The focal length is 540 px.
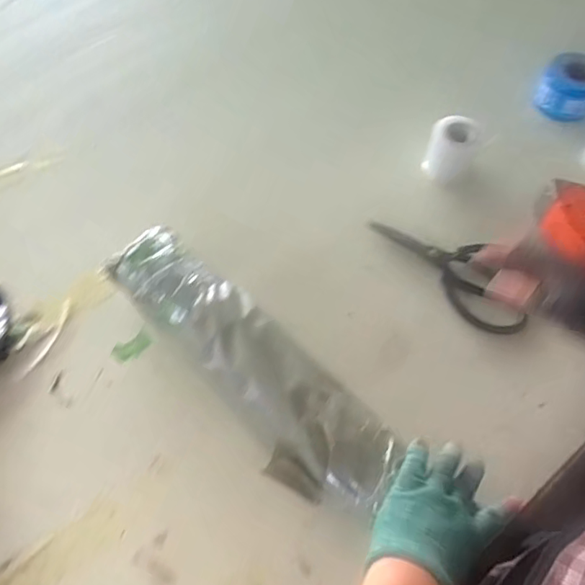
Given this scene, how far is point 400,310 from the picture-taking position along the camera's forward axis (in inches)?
25.43

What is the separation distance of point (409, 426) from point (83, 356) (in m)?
0.37

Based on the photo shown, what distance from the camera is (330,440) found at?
0.48 m

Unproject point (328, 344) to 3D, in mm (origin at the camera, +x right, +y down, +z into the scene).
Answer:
(41, 59, 616)

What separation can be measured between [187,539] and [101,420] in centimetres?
15.6

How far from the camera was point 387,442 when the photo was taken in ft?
1.61

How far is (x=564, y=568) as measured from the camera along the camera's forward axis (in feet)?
0.96

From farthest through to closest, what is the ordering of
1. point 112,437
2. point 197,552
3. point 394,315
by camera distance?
point 394,315 > point 112,437 > point 197,552

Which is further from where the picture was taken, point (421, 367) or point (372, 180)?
point (372, 180)

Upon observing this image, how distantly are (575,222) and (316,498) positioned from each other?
42.1 centimetres

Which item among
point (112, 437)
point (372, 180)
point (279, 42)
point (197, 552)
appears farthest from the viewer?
point (279, 42)

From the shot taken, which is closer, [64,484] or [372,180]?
[64,484]

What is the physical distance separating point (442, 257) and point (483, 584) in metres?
0.35

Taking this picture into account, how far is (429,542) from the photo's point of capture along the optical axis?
0.38 meters

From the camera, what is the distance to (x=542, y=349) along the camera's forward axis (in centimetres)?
60.1

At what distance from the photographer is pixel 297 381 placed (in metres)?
0.52

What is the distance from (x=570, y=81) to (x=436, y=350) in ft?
1.49

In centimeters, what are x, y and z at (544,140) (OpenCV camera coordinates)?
(34.5, -20.9, 74.2)

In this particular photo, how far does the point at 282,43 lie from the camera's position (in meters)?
1.56

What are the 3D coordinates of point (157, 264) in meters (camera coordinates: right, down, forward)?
(-0.147, -0.030, 0.589)

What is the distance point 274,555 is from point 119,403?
0.738 ft

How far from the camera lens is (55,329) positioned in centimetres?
64.0

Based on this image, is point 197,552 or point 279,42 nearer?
point 197,552
